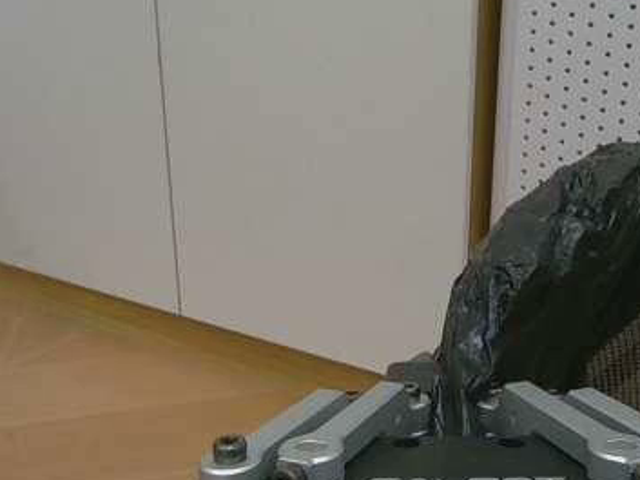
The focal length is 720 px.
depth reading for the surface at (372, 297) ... 79.3cm
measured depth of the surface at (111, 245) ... 102.1cm
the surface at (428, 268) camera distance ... 74.0cm
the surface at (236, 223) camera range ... 87.7cm
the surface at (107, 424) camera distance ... 87.7cm
